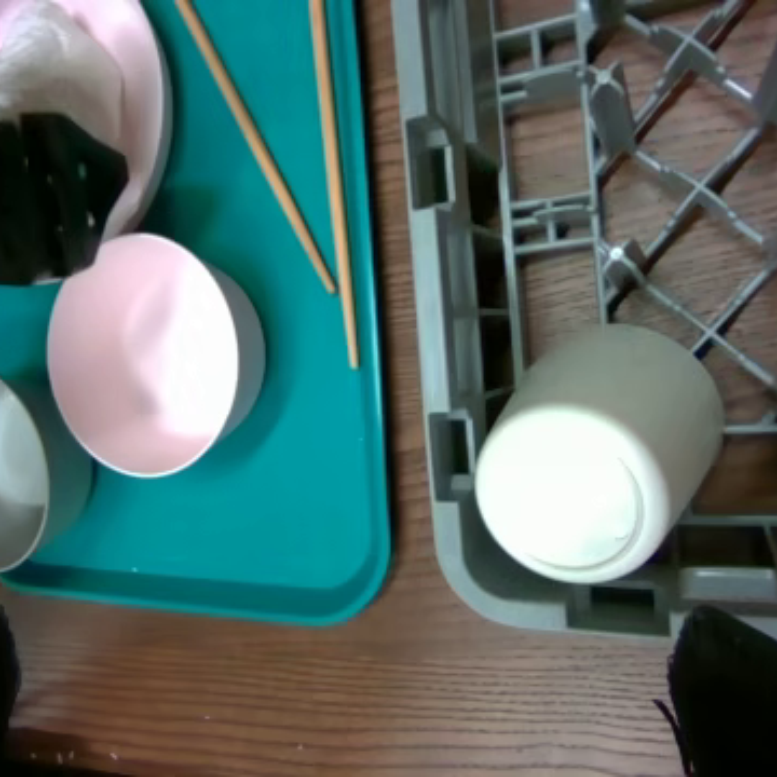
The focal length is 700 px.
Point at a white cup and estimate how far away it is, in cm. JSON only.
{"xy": [603, 441], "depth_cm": 19.4}
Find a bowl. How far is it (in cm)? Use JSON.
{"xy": [158, 344], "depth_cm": 38.8}
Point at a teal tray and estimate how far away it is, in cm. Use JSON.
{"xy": [249, 538], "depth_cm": 38.3}
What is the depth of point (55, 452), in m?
0.39
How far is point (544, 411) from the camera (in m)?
0.20
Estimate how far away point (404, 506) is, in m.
0.34
